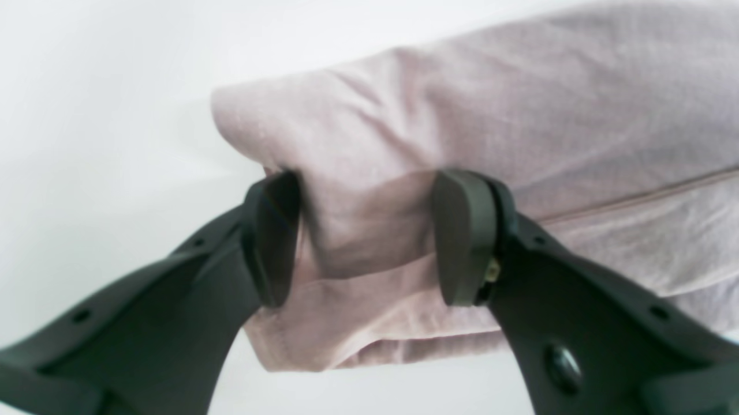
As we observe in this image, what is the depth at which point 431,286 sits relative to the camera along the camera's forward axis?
12.2 cm

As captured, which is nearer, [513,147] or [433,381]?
[513,147]

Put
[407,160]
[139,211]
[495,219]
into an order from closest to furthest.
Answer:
[495,219] → [407,160] → [139,211]

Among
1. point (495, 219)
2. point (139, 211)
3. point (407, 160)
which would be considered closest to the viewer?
point (495, 219)

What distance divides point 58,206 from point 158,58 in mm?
110

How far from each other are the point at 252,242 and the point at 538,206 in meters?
0.099

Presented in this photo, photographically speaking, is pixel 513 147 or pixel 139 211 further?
pixel 139 211

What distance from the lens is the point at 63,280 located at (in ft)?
0.611

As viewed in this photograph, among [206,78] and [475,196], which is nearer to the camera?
[475,196]

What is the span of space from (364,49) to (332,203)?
0.061 metres

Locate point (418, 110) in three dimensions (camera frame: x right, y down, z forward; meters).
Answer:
(0.015, -0.035, 0.111)

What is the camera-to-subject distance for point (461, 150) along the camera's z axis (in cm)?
11.3

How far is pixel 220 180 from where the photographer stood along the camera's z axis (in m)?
0.150

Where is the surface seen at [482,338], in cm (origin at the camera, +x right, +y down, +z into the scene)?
(4.5, 5.4, 13.1)

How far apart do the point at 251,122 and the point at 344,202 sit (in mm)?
43

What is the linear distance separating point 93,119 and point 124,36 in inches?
1.81

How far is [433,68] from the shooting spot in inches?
4.28

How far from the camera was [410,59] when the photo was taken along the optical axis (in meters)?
0.111

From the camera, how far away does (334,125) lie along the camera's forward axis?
111 millimetres

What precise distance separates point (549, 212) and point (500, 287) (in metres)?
0.047

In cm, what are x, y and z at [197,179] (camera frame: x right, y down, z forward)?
(-8.7, -1.5, 15.2)

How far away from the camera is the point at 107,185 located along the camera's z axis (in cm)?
16.4

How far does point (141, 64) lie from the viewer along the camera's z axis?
144 millimetres
